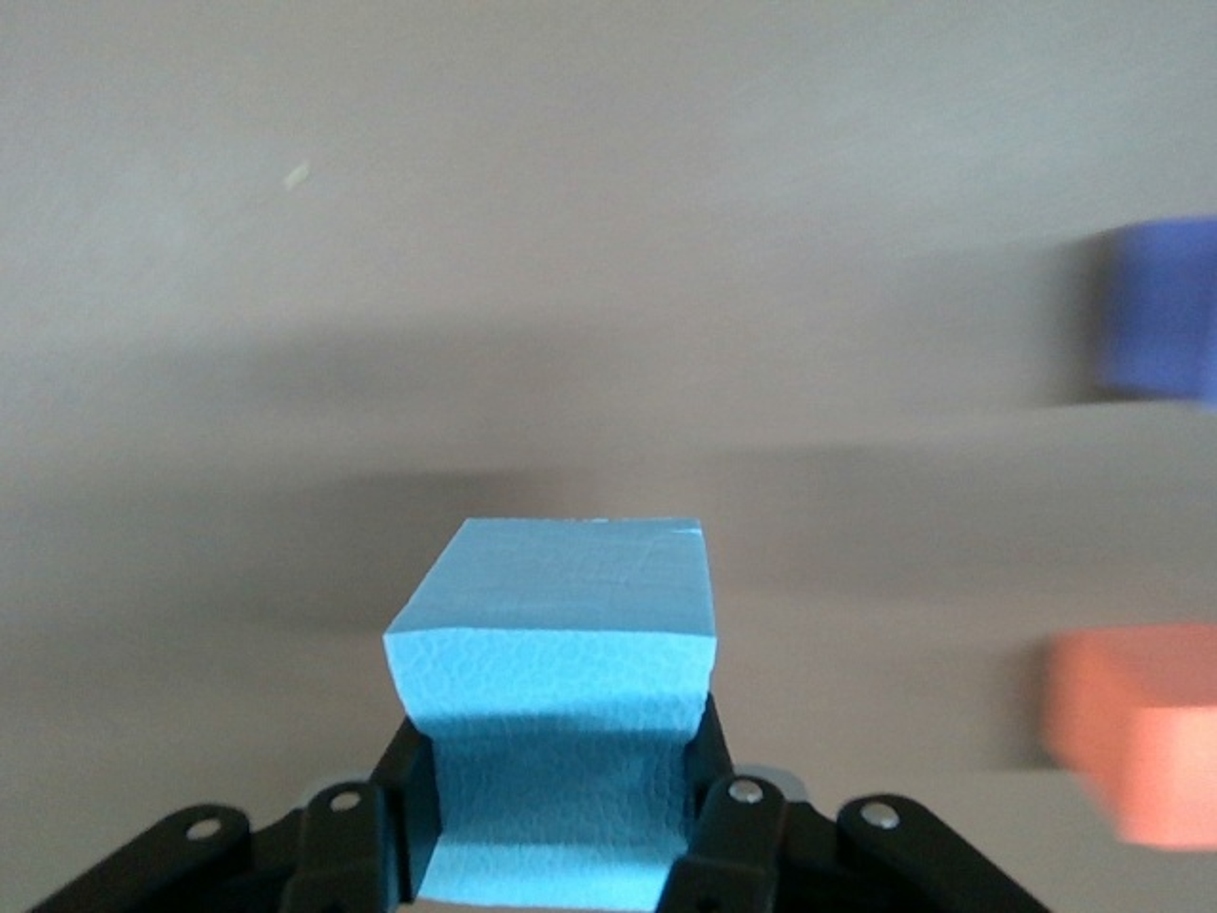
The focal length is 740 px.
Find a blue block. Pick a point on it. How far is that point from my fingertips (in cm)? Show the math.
Where the fingertips would meet: at (564, 727), depth ≈ 16.4 cm
Blue block: at (1160, 341), depth ≈ 24.7 cm
Forward = object depth − fingertip depth = 24.7 − 16.4 = 8.3 cm
Right of the fingertips ≈ 19.6 cm
Down from the fingertips ≈ -10.0 cm
Distance = √(forward² + right² + down²) = √(8.3² + 19.6² + (-10.0)²) = 23.5 cm
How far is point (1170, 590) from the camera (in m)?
0.31
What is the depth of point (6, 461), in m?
0.32
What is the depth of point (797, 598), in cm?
31.7
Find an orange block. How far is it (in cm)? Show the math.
Position in the image: (1130, 721)
Opposite edges: (1130, 628), (1130, 839)
Apparent size = 839 − 628 = 211 px
True size ≈ 8.4 cm
Distance from the camera = focal length × true size ÷ apparent size = 740 × 8.4 ÷ 211 = 29.5 cm
